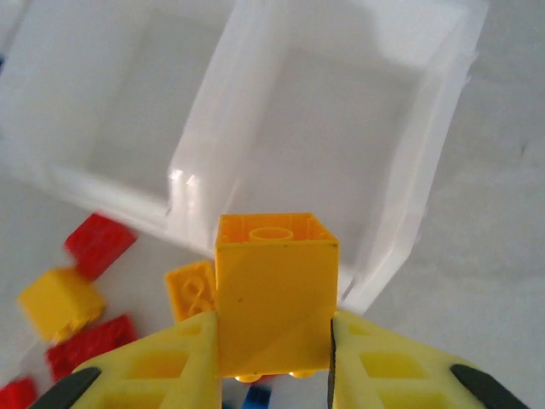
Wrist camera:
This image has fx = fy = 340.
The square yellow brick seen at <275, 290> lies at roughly 3.3 inches from the camera.
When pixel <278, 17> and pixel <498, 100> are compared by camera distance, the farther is pixel <498, 100>.
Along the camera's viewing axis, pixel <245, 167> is 9.8 inches out.
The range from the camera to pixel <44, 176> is 8.9 inches.
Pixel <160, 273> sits 9.9 inches from the camera.
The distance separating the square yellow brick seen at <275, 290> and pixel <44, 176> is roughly 8.4 inches.
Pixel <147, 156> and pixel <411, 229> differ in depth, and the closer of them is pixel <411, 229>.
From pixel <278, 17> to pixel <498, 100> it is 6.8 inches.
